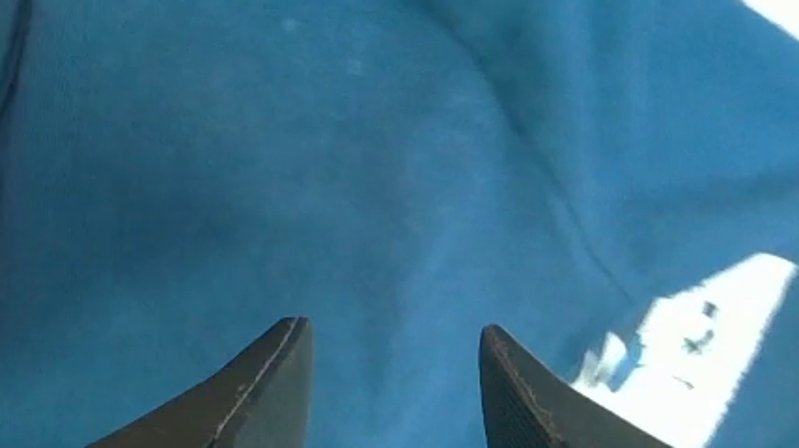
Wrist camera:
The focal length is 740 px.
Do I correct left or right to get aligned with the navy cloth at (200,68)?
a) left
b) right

a

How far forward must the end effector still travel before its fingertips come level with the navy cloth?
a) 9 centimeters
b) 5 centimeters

b

